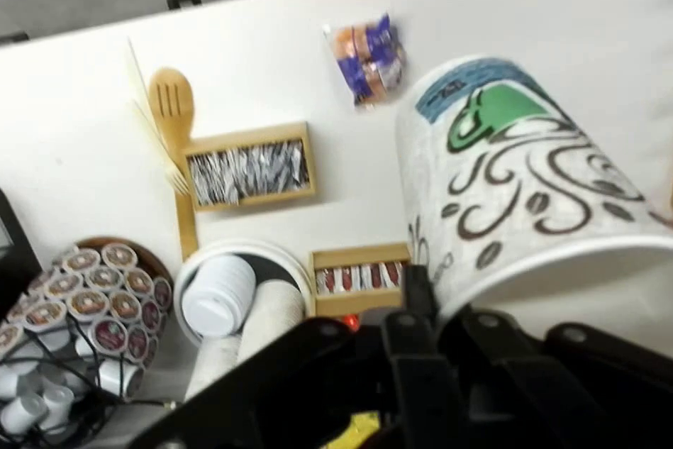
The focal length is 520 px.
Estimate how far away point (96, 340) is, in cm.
63.2
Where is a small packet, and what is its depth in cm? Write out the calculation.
Pixel: (367, 50)
Edges: (357, 25), (387, 96)
Apparent size = sqrt((387 - 357)^2 + (96 - 25)^2) = 77 px
True size: about 9.9 cm
Depth = focal length * true size / apparent size = 520 * 9.9 / 77 = 66.9 cm
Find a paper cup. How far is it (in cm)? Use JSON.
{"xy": [544, 245], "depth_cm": 12.6}
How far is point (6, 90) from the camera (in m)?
0.704
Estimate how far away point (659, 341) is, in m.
0.166
